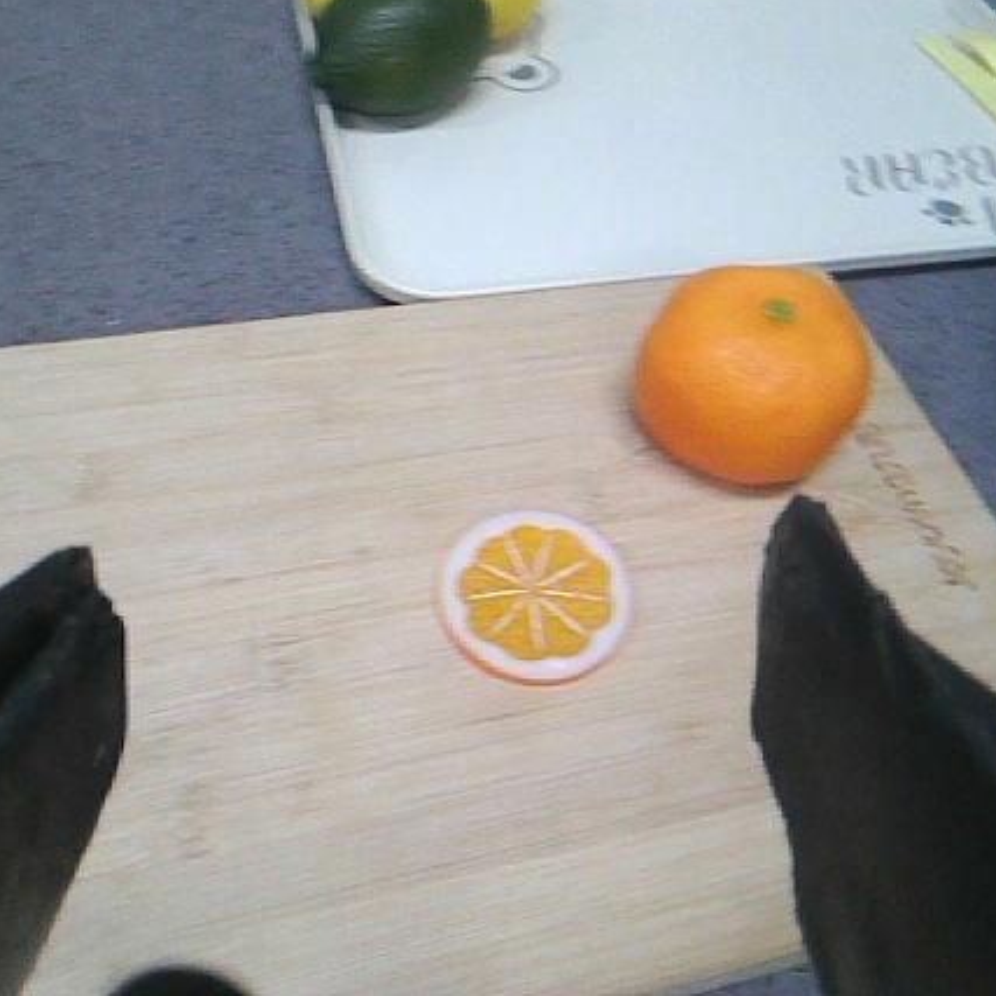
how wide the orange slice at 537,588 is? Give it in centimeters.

About 5.6 cm

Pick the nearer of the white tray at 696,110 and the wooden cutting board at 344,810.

The wooden cutting board

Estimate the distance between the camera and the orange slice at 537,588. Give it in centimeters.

About 33.5 cm

